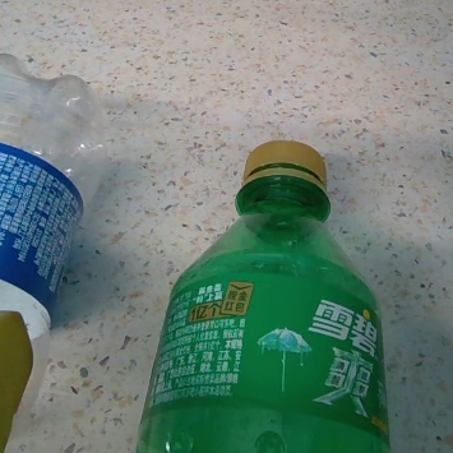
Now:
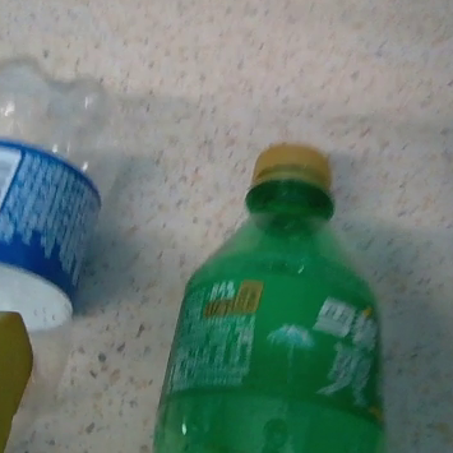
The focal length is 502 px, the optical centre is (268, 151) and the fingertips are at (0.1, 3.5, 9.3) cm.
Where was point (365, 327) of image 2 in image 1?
[365, 330]
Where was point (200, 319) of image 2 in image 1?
[186, 325]
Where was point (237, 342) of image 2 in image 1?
[226, 347]
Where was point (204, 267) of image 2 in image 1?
[191, 270]
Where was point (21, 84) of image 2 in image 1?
out of view
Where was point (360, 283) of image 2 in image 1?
[358, 284]
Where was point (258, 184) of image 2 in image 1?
[248, 182]
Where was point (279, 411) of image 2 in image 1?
[272, 423]
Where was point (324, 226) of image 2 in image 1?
[320, 227]
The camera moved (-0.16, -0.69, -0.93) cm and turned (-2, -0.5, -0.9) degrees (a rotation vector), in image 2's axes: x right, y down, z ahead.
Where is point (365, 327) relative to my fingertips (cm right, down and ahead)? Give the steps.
Match in image 1: (365, 330)
Lens distortion: small
Without the rotation = (365, 330) rotated by (2, 0.5, 0.9) degrees = (366, 312)
Shift in y = 312 − 327 = -15 px
Pixels from centre = 312 − 151 = 161 px
Depth = (focal length × move down − pixels from centre × move ahead) / shift = (502 × (-0.69) − 161 × (-0.93)) / (-15) = (-346.38 − (-149.73)) / (-15) = -196.65 / (-15) = 13.1 cm
Right of the camera = (x − centre x) × depth / focal length = (365 − 268) × 13.1 / 502 = 2.5 cm
Down from the camera = (y − centre y) × depth / focal length = (327 − 151) × 13.1 / 502 = 4.6 cm
Offset = (right, down, depth) − fingertips = (2.5, 4.6, 13.1) − (0.1, 3.5, 9.3) = (2.4, 1.1, 3.8) cm
Is that point where the fingertips would close? no
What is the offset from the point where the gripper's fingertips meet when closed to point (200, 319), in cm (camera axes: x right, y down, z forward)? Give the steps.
Match in image 1: (186, 325)
Lens distortion: small
Without the rotation = (186, 325) rotated by (2, 0.5, 0.9) degrees = (189, 304)
Shift in y = 304 − 319 = -15 px
Pixels from centre = 304 − 151 = 153 px
Depth = (focal length × move down − pixels from centre × move ahead) / shift = (502 × (-0.69) − 153 × (-0.93)) / (-15) = (-346.38 − (-142.29)) / (-15) = -204.09 / (-15) = 13.6 cm
Right of the camera = (x − centre x) × depth / focal length = (200 − 268) × 13.6 / 502 = -1.8 cm
Down from the camera = (y − centre y) × depth / focal length = (319 − 151) × 13.6 / 502 = 4.6 cm
Offset = (right, down, depth) − fingertips = (-1.8, 4.6, 13.6) − (0.1, 3.5, 9.3) = (-1.9, 1.1, 4.3) cm
Is that point where the fingertips would close? no
